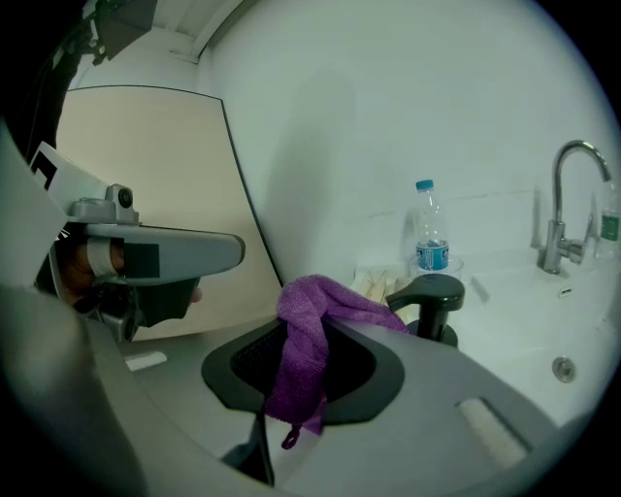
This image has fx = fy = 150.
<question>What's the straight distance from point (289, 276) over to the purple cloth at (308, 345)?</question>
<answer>462 mm</answer>
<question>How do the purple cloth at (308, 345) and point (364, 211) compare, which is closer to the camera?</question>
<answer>The purple cloth at (308, 345)</answer>
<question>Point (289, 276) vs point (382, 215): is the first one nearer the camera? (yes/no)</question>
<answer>No</answer>
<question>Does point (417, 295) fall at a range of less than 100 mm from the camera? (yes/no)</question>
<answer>Yes</answer>
